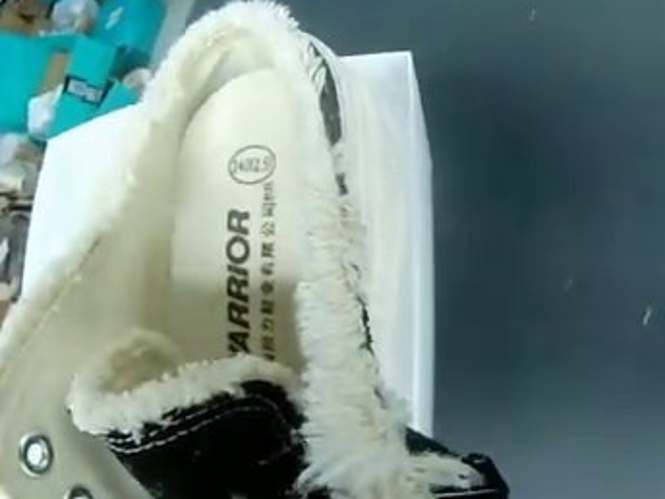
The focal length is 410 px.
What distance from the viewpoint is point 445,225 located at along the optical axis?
1.017 feet

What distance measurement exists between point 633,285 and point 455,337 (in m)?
0.152

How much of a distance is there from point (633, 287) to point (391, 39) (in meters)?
0.311

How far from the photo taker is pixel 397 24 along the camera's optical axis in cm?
36.1

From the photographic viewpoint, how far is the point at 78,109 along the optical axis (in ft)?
3.432

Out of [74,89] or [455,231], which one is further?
[74,89]

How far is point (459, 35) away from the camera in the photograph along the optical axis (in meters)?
0.340

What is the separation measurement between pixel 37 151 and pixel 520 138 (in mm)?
1716

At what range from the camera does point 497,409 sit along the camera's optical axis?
10.65 inches

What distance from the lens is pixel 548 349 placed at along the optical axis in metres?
0.269

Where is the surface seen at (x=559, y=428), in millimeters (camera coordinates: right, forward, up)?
(170, 253, -134)

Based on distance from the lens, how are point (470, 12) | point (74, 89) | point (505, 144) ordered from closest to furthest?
point (505, 144) < point (470, 12) < point (74, 89)

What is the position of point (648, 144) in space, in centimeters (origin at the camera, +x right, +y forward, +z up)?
(27.2, 27.0, 9.9)

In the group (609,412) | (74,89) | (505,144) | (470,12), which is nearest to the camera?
(609,412)

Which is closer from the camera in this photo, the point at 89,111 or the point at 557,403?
the point at 557,403

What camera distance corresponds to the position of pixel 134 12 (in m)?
1.366

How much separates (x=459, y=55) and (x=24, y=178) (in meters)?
1.604

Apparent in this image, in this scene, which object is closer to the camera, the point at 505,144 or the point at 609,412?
the point at 609,412

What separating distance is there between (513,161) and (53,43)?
152.8 centimetres

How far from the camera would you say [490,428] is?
26.9 centimetres

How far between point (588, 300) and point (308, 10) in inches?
15.66

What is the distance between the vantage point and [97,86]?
1.085 m

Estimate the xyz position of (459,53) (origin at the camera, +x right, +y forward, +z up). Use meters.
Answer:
(0.113, 0.336, 0.184)
